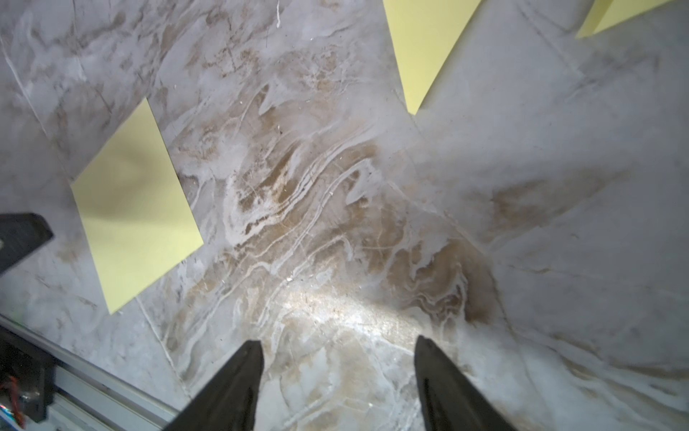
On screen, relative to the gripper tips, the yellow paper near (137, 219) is higher.
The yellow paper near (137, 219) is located 24.1 centimetres from the end effector's fingertips.
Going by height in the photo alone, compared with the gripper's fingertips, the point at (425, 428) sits lower.
